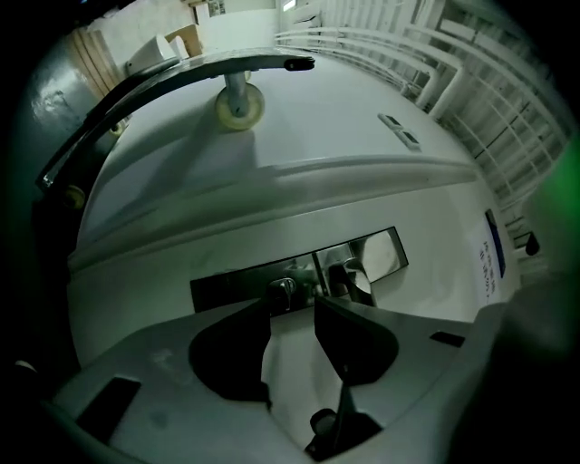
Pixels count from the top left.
**Question:** Calculate the distance from the lock plate at pixel column 227, row 290 to pixel column 219, row 217. Round it.
**Answer:** Approx. 5 inches.

**Question:** i need the depth for the lock plate at pixel column 227, row 290
Round it.
**Answer:** Approx. 6 inches.

**Question:** Camera distance of pixel column 361, row 265? Round it.
**Answer:** Approx. 5 inches.

**Question:** Depth estimate for pixel column 278, row 219, please. Round it.
**Answer:** Approx. 8 inches.

